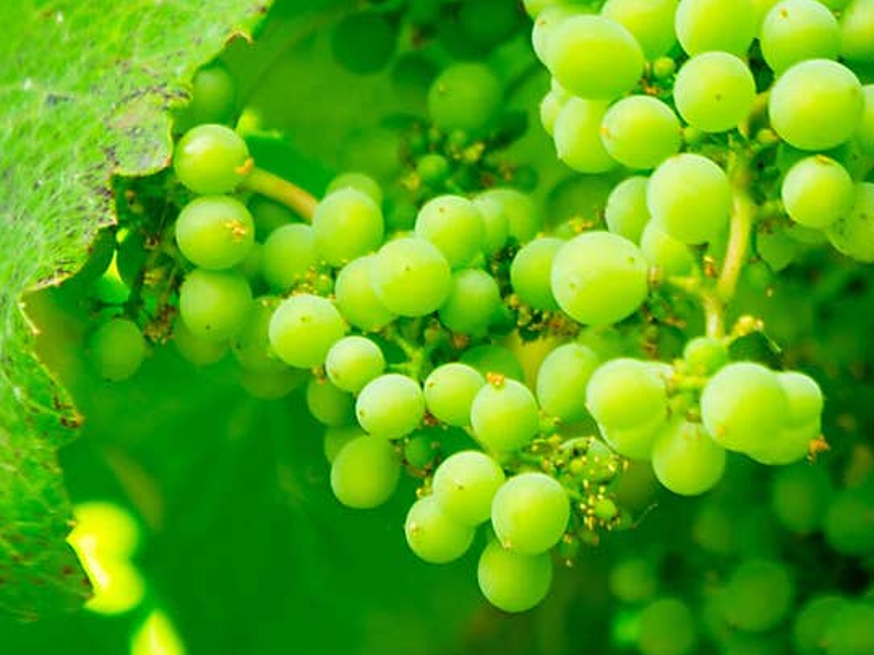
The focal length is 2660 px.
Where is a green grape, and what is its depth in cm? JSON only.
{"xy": [594, 57], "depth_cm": 31.3}
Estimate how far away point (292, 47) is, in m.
0.376
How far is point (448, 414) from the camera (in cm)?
31.6
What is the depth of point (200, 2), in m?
0.336
